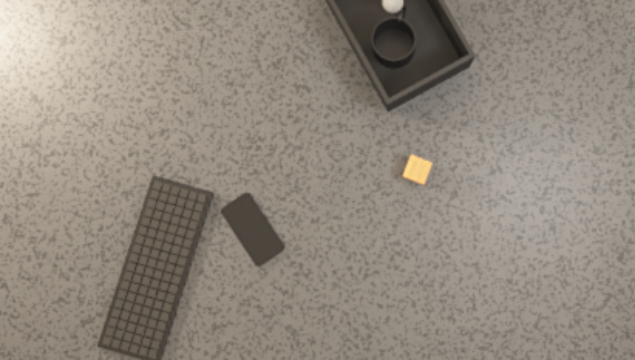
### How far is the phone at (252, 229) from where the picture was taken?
Approximately 1.54 m.

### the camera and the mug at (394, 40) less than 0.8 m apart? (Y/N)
N.

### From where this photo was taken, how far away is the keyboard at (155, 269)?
Approximately 1.55 m.

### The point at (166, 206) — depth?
Approximately 1.55 m.

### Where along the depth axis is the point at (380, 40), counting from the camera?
Approximately 1.52 m.

